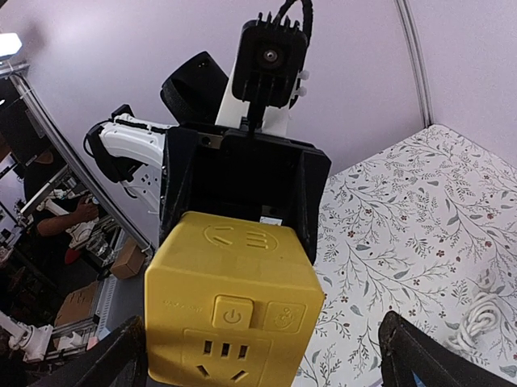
The cube at (233, 302) lies roughly 2.4 centimeters from the fingertips.
